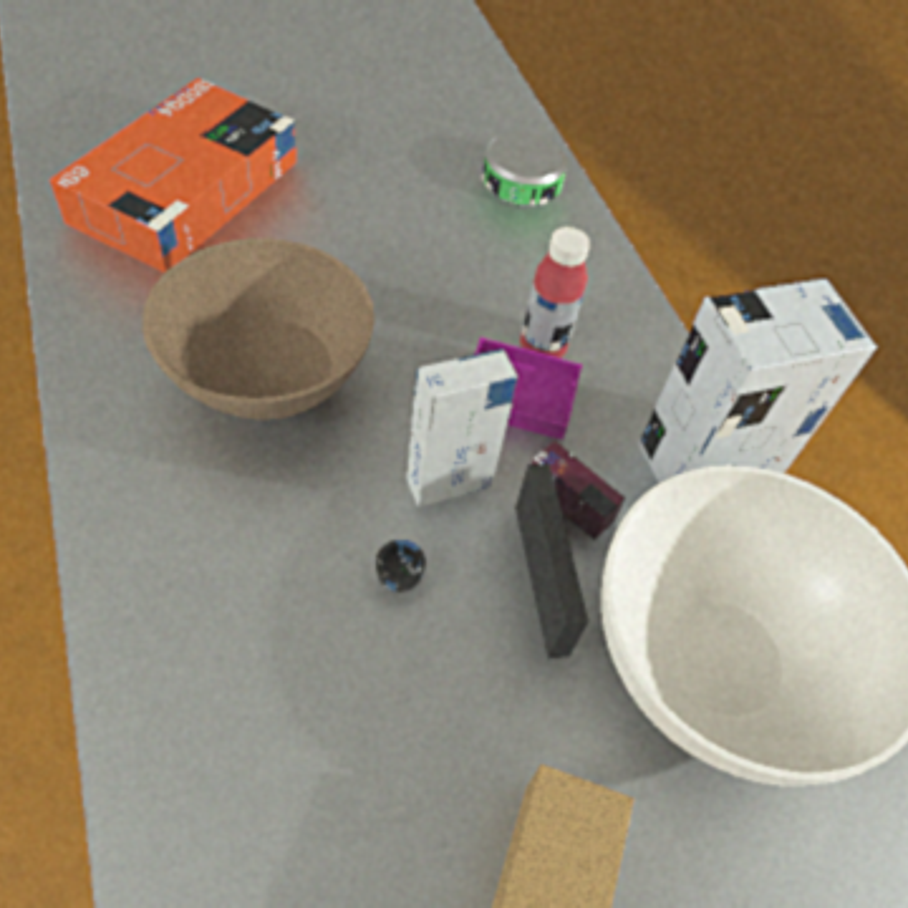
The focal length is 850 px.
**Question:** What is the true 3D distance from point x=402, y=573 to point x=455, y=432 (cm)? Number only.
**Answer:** 11

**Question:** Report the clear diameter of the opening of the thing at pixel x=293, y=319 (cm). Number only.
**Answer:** 17

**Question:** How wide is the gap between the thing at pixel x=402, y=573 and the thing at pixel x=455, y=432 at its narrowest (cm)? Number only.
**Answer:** 4

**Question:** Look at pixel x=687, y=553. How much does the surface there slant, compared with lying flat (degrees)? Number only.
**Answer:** 42

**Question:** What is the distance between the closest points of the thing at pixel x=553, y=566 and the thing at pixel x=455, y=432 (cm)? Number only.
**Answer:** 3

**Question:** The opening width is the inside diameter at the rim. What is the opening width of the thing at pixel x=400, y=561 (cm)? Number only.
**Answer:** 3

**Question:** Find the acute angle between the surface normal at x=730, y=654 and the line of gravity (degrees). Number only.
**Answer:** 0

